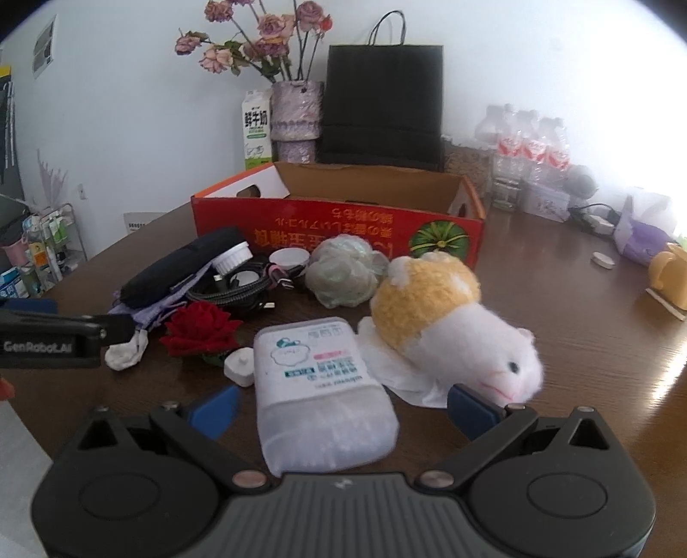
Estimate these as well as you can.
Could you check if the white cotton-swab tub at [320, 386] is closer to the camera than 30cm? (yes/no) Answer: Yes
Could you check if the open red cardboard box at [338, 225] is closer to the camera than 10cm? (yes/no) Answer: No
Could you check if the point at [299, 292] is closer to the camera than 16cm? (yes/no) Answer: No
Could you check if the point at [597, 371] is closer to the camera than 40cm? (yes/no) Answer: Yes
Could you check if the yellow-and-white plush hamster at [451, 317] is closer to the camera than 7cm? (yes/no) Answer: No
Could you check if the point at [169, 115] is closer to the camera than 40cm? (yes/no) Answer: No
